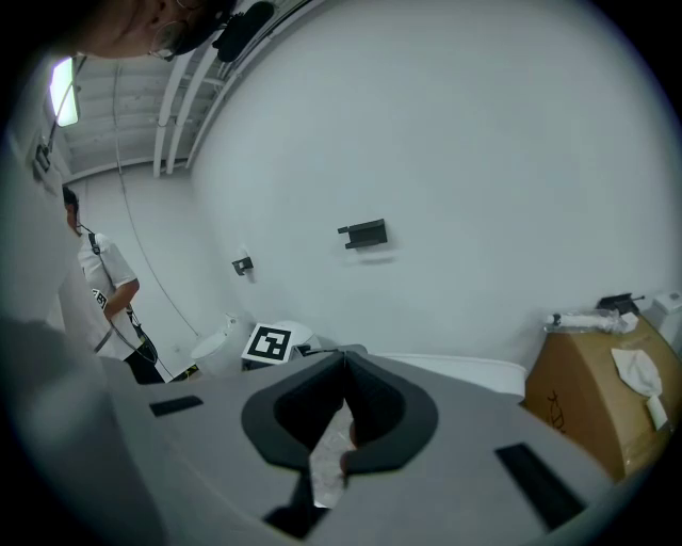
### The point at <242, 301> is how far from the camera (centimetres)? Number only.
158.5

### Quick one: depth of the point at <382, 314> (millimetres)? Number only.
780

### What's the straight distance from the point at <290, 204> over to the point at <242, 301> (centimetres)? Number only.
132.4

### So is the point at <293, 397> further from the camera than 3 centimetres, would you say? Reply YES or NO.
YES

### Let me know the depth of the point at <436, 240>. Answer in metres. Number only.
0.544

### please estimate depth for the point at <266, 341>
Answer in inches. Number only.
7.8

